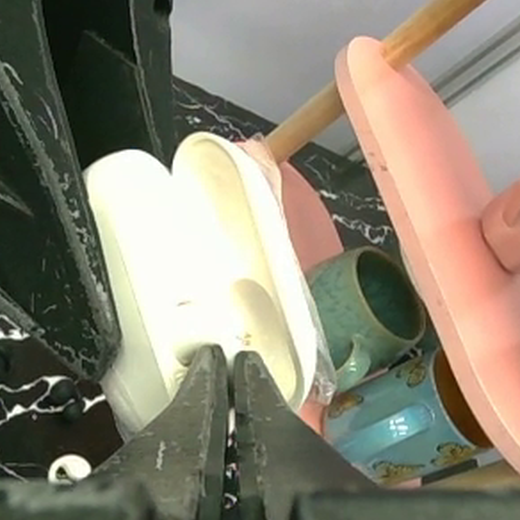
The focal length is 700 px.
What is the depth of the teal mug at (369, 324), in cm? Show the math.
Physical size ≈ 9.6 cm
Endpoints: (338, 255), (387, 364)
Apparent size = √((387 - 338)² + (364 - 255)²) = 120 px
Distance = focal length × physical size / apparent size = 700 × 9.6 / 120 = 56.0 cm
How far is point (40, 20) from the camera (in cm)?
13.9
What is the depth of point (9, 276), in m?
0.15
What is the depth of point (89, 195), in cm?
14.6
